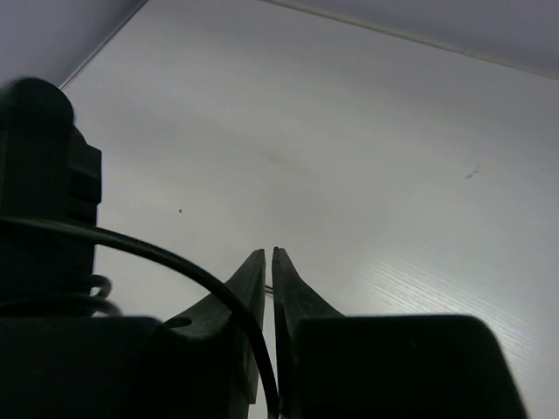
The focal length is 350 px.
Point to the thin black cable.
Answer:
[201, 274]

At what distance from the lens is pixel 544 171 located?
1.339ft

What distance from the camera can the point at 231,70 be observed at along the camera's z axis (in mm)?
547

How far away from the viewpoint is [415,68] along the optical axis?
1.634ft

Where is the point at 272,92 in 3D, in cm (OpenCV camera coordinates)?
(-1.4, -18.0, 51.7)

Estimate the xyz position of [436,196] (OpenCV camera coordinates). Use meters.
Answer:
(0.187, -0.018, 0.414)

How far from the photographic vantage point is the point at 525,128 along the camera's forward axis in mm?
435

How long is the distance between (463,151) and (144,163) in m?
0.432

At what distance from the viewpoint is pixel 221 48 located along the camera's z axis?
0.571 meters

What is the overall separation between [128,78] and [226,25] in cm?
19.0

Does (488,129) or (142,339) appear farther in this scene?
(488,129)

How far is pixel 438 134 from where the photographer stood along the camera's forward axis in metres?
0.448

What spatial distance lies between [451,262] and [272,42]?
429 millimetres

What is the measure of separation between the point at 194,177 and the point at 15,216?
412mm

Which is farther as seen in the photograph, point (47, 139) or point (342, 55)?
point (342, 55)

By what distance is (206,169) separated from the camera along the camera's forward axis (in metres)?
0.476

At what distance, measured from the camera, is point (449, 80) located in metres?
0.481

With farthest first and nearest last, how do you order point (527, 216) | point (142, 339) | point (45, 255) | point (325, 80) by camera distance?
point (325, 80) > point (527, 216) > point (45, 255) > point (142, 339)
